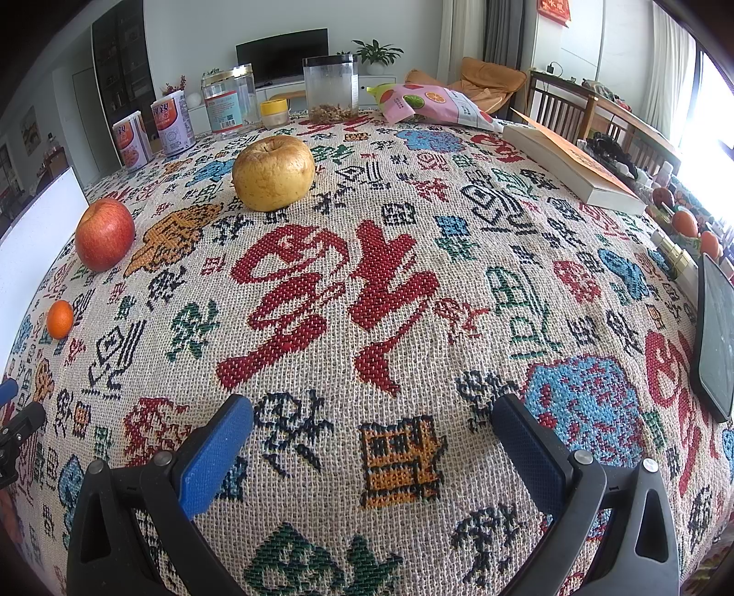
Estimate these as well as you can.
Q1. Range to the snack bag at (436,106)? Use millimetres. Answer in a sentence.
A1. In camera coordinates, the snack bag at (436,106) has a depth of 322 mm.

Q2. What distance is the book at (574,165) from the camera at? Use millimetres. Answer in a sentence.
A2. Measured from the camera, the book at (574,165) is 231 mm away.

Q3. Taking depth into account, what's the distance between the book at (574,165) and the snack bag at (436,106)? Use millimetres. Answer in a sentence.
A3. The real-world distance between the book at (574,165) and the snack bag at (436,106) is approximately 213 mm.

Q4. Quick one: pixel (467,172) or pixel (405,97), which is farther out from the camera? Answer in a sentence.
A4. Between pixel (467,172) and pixel (405,97), the one that lies farther from the camera is pixel (405,97).

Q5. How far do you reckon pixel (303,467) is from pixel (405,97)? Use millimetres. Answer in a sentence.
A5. Going straight from pixel (303,467) to pixel (405,97) covers 434 mm.

